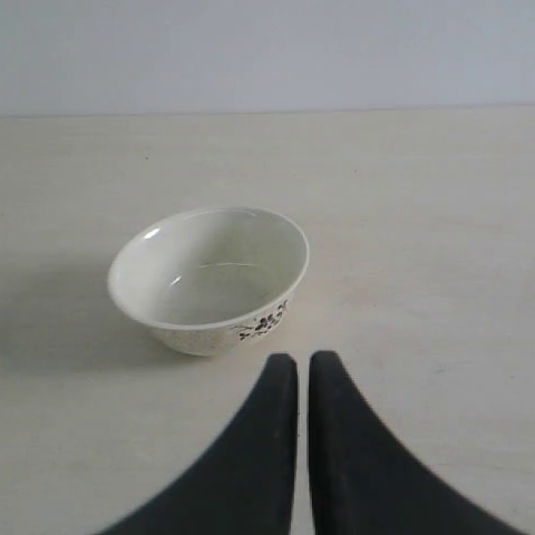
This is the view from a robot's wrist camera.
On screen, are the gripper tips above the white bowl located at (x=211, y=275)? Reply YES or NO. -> NO.
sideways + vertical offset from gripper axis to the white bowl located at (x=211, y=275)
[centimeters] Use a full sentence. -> The in-plane displacement from the gripper axis to the white bowl located at (x=211, y=275) amounts to 6.5 centimeters to the left and 9.0 centimeters down.
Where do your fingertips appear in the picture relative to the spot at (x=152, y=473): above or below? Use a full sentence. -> In the picture, the fingertips are above the spot at (x=152, y=473).
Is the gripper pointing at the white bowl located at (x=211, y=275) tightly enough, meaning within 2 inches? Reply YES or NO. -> NO
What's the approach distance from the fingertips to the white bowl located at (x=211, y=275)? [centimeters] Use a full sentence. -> Only counting the approach direction, the white bowl located at (x=211, y=275) is forward of the fingertip plane by 27.0 centimeters.
